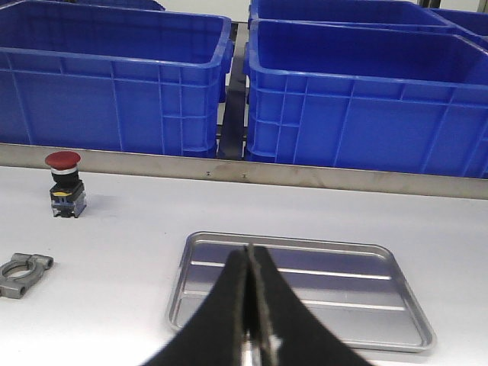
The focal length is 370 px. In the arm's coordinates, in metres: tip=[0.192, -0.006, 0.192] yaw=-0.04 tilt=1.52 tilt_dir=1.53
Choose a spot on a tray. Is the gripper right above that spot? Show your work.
Tray: pixel (353, 285)
Spot straight below the gripper: below the image
Error right in the image: about 0.116 m
Error up in the image: about 0.219 m
Image right, in the arm's axes = (cos(yaw), sin(yaw)) = (cos(-0.04), sin(-0.04)) = (0.999, -0.040)
Image up, in the arm's axes = (-sin(yaw), cos(yaw)) = (0.040, 0.999)
Move = error right * image right + error up * image up = 0.116 * (0.999, -0.040) + 0.219 * (0.040, 0.999) = (0.125, 0.214) m
Target = tip + move = (0.192, -0.006) + (0.125, 0.214) = (0.317, 0.208) m
Distance to move = sqrt(0.125^2 + 0.214^2) = 0.248 m
Lined up (within 0.02 m)? 0.248 >= 0.02, so no
